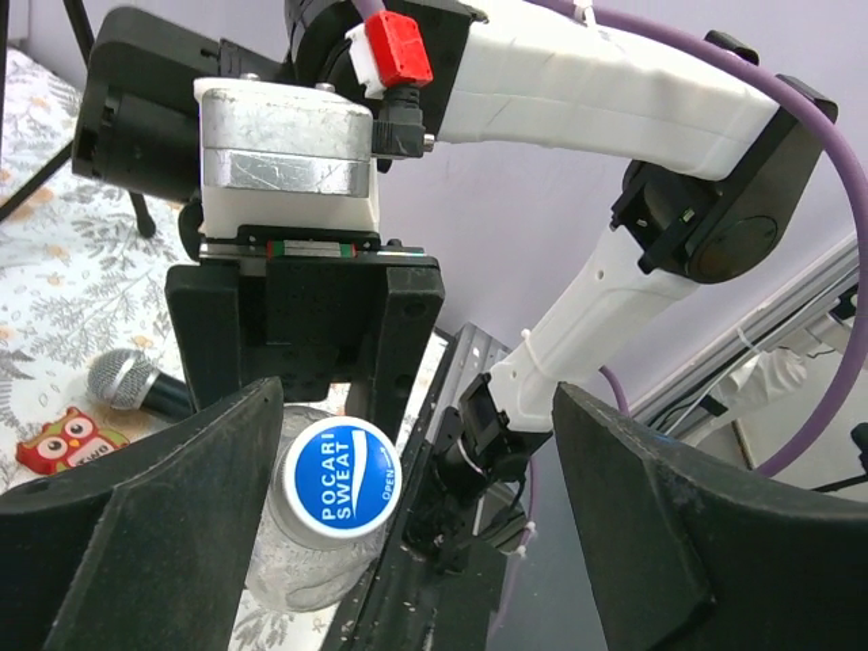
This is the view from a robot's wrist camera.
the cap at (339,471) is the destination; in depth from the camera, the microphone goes closer
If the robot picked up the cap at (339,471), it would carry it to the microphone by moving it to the left in the frame.
